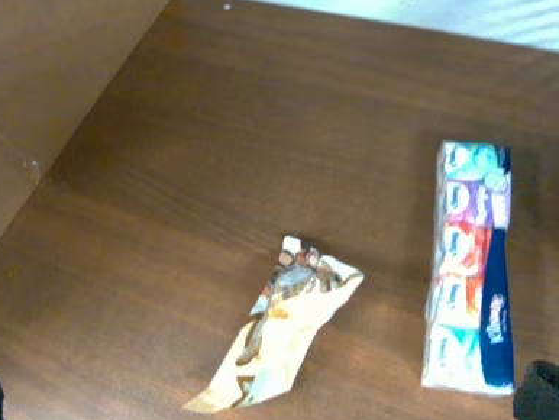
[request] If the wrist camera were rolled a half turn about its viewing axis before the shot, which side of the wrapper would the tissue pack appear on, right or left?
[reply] Left.
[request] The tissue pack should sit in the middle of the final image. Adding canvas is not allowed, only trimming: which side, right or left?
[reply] Left.
